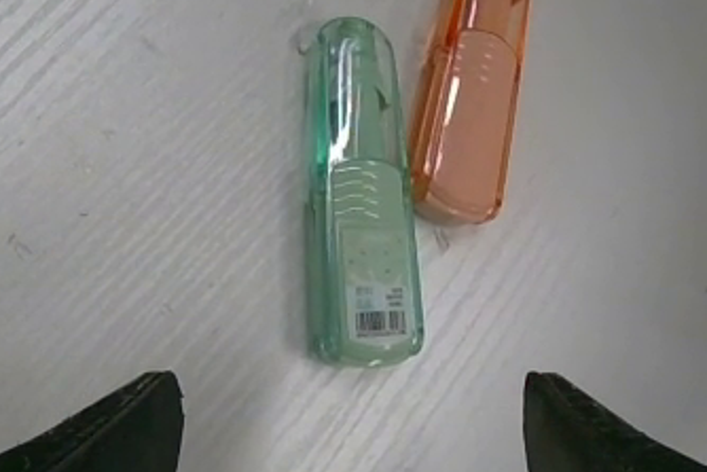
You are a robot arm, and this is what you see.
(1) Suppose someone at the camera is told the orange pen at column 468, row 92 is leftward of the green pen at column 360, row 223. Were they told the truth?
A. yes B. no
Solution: B
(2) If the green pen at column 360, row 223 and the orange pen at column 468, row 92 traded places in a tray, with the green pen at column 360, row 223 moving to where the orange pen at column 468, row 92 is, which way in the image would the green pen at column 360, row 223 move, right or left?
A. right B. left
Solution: A
